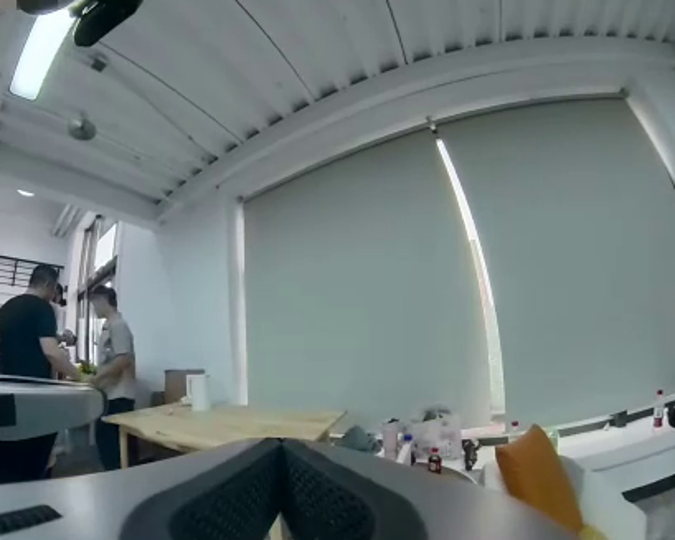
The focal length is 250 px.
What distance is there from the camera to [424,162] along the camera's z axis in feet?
5.675

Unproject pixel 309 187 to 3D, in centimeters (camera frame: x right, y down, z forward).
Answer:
(-21.2, -67.3, 202.8)

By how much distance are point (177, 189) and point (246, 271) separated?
1.344 metres

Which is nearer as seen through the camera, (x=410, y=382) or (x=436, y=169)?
(x=410, y=382)

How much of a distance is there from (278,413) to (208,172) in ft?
7.218

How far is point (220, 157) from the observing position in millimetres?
2144

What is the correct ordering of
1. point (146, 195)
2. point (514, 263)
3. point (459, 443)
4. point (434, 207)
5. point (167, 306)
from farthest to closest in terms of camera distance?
1. point (146, 195)
2. point (167, 306)
3. point (434, 207)
4. point (514, 263)
5. point (459, 443)

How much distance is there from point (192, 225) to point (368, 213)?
5.637 ft

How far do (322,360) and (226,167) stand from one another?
6.054 ft

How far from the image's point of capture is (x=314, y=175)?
2036 millimetres

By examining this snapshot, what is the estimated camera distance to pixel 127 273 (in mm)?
2713

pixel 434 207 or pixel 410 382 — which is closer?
pixel 410 382

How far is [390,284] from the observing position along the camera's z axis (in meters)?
1.616

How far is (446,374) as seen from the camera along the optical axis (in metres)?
1.372

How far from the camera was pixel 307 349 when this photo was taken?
1.695 m

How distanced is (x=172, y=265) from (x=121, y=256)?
5.353ft

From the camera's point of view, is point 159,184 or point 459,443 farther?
point 159,184

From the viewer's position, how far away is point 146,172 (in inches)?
80.35

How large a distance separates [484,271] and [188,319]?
2.301m

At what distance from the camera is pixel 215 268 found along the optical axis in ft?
6.445

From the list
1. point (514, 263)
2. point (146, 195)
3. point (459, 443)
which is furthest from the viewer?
point (146, 195)

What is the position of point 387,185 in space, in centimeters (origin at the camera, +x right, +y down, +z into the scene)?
(35.3, -59.1, 179.1)

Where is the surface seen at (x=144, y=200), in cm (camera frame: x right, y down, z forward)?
(-216.8, -90.8, 236.9)
